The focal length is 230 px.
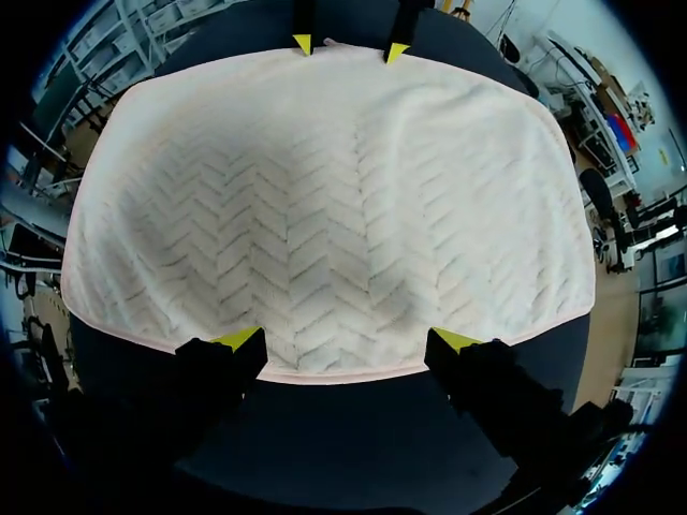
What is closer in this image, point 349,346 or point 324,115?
point 349,346

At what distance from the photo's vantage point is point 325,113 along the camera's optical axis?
0.581 feet

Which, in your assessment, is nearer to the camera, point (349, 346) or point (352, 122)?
point (349, 346)

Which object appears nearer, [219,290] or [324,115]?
[219,290]

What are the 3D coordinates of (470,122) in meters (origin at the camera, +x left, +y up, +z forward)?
(-0.131, 0.142, 0.187)

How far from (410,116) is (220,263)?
0.207 metres

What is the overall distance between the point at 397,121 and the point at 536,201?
16.8 cm

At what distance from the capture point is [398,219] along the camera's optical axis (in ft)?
0.515

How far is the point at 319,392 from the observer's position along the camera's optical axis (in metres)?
0.129

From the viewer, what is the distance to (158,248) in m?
0.138

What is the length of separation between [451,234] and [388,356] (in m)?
0.099

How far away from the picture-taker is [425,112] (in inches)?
7.26

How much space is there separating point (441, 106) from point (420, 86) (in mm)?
35

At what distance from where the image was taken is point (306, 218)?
153 mm

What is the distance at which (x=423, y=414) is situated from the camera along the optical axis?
129mm

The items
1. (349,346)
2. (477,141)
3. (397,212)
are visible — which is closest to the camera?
(349,346)

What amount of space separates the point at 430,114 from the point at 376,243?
5.95 inches

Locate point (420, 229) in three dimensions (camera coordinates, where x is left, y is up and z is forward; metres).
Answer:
(-0.052, 0.019, 0.157)

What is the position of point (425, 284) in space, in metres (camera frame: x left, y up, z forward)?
(-0.053, -0.021, 0.148)

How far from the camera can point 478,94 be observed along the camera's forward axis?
0.199m

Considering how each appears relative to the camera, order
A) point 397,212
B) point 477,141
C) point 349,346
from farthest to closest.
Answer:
point 477,141 → point 397,212 → point 349,346

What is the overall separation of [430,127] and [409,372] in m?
0.210

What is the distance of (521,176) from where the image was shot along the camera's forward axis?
179 millimetres
